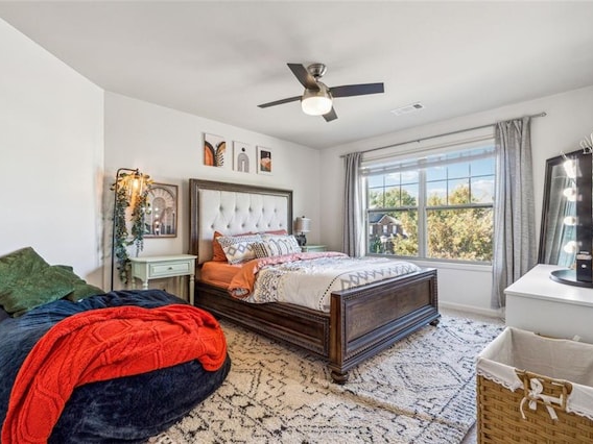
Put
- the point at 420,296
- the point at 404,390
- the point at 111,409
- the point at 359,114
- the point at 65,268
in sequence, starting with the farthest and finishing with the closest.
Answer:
the point at 359,114 → the point at 420,296 → the point at 65,268 → the point at 404,390 → the point at 111,409

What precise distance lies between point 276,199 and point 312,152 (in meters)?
1.48

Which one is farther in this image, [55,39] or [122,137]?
[122,137]

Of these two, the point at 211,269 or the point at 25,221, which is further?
the point at 211,269

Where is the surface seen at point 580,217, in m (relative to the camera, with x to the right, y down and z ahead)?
(2.86, -0.05, 3.01)

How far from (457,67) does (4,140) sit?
3.84m

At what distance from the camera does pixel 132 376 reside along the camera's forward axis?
1.52 m

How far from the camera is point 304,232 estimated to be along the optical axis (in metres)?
5.19

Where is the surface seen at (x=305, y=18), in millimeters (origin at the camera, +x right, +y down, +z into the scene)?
(62, -1458, 2094)

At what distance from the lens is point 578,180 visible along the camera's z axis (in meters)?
3.10

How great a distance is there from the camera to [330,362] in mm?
2213

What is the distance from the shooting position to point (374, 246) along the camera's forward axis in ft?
16.8

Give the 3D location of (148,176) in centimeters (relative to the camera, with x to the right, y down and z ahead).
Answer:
(-169, -52, 332)

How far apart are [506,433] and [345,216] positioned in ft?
13.3

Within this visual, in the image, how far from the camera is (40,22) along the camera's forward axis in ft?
6.92

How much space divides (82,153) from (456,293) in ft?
15.9

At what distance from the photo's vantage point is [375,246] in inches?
201

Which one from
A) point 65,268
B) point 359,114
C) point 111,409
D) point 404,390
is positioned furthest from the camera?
point 359,114

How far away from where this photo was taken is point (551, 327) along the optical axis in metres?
1.57

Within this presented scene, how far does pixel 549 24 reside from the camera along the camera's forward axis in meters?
2.22

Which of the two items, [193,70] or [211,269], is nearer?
[193,70]

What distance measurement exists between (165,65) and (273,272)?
2.18 metres

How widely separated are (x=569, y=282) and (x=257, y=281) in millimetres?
2316
